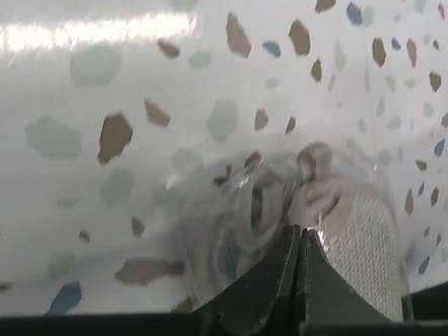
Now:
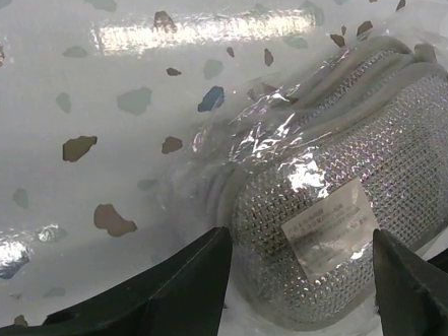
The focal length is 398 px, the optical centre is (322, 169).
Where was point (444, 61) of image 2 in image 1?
[339, 171]
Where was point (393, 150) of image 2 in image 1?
moved
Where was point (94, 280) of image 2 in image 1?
out of view
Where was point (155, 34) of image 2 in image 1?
out of view
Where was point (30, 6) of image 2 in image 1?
out of view
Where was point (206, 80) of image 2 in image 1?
[53, 280]
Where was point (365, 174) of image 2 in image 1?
moved
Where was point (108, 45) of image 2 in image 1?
out of view
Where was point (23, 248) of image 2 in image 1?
out of view
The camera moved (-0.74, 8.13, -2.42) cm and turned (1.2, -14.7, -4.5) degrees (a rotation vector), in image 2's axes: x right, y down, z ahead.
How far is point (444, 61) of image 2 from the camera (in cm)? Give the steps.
Same point in image 1: (339, 171)
Lens distortion: small
Without the rotation = (339, 171) rotated by (-1.2, 14.7, 4.5) degrees = (444, 185)
Shift in y = 185 - 61 = 124 px
Pixels from centre = 185 - 169 = 16 px
Depth = (focal length · move down - pixels from centre · move ahead) / shift = (398 · 8.13 - 16 · (-2.42)) / 124 = (3235.74 - (-38.72)) / 124 = 3274.46 / 124 = 26.4 cm
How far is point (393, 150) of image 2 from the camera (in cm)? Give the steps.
Same point in image 1: it moved, so can't triangulate
Depth by eye ≈ 17.8 cm
